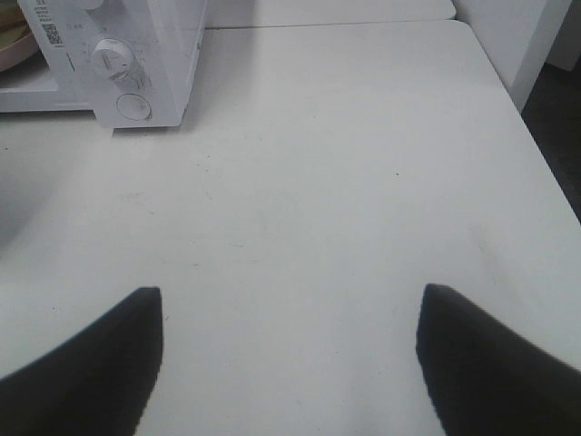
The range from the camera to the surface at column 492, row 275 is 0.400 m.
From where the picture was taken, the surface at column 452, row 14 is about 0.698 m away.
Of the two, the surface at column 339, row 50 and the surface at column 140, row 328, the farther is the surface at column 339, row 50.
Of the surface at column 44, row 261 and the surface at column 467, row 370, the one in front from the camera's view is the surface at column 467, row 370.
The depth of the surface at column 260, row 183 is 0.481 m.
